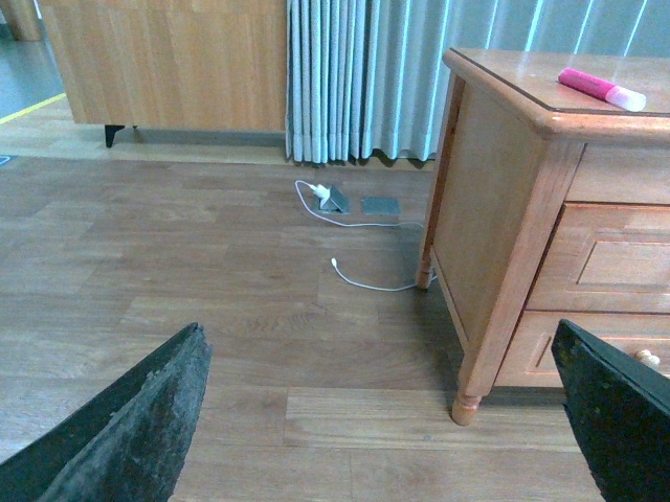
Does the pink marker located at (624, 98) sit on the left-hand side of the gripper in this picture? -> no
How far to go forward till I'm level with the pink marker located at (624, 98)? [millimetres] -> 334 mm ahead.
